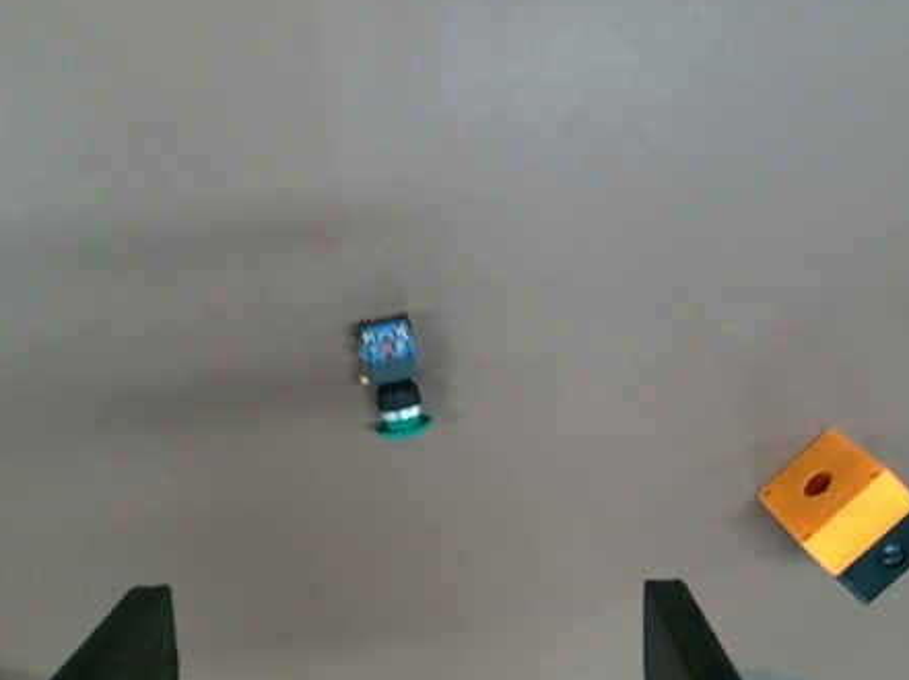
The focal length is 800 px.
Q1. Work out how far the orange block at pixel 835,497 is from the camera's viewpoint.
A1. approx. 0.508 m

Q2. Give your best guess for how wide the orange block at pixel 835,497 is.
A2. approx. 0.070 m

